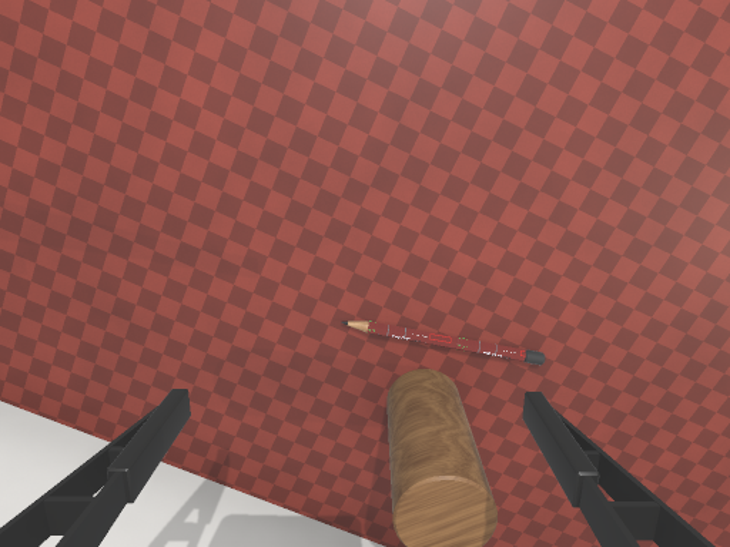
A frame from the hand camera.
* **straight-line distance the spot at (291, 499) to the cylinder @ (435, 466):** 14 centimeters
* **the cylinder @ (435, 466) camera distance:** 18 centimeters
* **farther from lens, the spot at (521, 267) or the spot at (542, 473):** the spot at (542, 473)
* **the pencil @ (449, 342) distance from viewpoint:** 25 centimeters
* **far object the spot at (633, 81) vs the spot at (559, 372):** the spot at (559, 372)
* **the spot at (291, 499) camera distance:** 29 centimeters
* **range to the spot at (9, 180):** 24 centimeters
